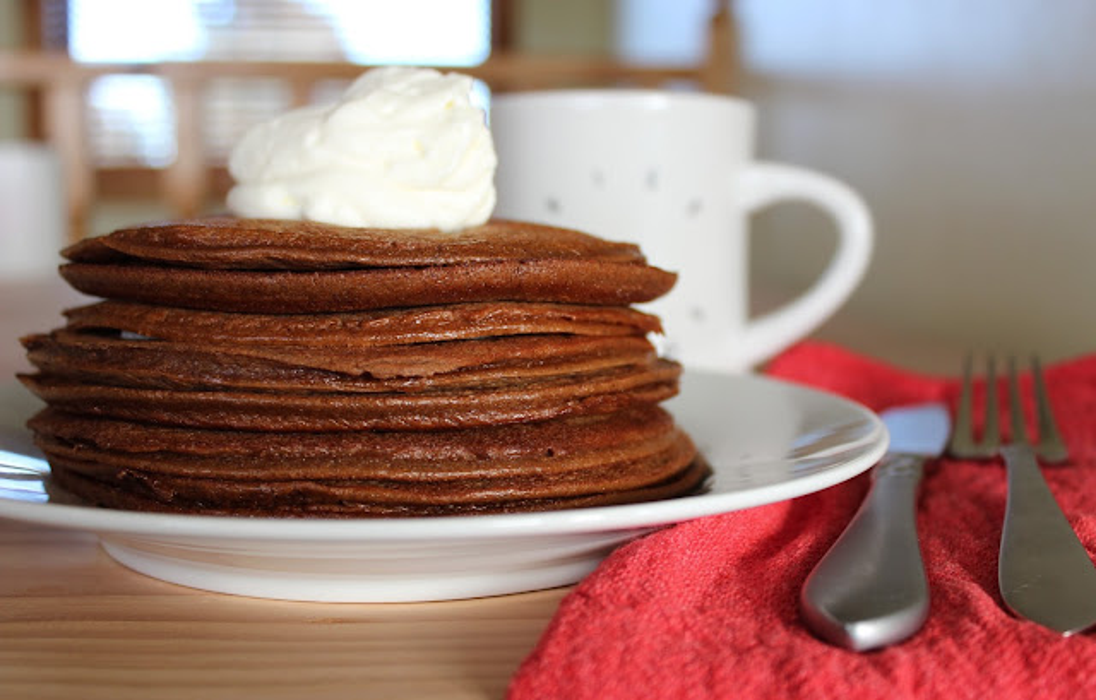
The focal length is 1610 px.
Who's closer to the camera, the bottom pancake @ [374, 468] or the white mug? the bottom pancake
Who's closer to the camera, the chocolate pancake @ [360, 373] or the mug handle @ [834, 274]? the chocolate pancake
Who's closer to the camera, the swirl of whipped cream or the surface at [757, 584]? the surface at [757, 584]
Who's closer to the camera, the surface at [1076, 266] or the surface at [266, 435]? the surface at [266, 435]
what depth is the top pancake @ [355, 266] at 12.0 in
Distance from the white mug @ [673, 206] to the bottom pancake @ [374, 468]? 8.2 in
